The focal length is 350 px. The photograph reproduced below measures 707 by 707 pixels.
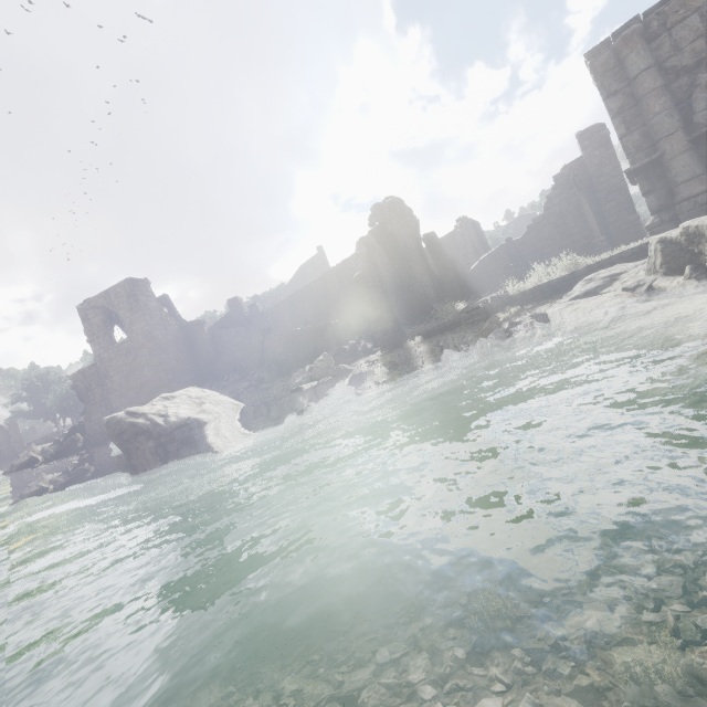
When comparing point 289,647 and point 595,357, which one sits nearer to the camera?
point 289,647

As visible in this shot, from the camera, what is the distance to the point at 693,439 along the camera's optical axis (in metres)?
3.56

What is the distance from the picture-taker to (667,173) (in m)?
9.96

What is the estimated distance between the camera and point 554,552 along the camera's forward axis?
321 centimetres

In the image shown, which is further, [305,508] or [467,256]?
[467,256]

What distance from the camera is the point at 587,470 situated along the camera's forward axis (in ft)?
13.5

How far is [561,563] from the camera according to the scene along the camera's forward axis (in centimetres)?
307

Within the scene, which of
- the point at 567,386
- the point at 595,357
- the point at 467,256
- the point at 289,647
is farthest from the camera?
the point at 467,256

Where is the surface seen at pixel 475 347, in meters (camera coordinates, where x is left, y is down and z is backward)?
(-3.36, -0.17, -9.73)

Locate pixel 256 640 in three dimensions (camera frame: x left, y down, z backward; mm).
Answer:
(981, 2908, -3586)

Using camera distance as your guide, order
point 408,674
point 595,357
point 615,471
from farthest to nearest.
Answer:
1. point 595,357
2. point 615,471
3. point 408,674

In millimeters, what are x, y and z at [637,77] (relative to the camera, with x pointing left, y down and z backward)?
(-7921, -7675, -9844)

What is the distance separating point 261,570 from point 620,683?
430 centimetres

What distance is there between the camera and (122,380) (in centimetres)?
2834

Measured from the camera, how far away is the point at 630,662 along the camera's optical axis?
210 centimetres

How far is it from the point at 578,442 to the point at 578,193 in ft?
62.5

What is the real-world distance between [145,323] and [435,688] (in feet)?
100

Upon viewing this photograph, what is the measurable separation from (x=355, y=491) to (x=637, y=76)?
13.4 meters

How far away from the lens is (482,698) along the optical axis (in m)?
2.26

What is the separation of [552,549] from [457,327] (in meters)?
11.2

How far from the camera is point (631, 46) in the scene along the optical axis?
32.1 feet

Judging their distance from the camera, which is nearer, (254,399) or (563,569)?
(563,569)

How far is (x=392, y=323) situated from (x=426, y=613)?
14.3 m
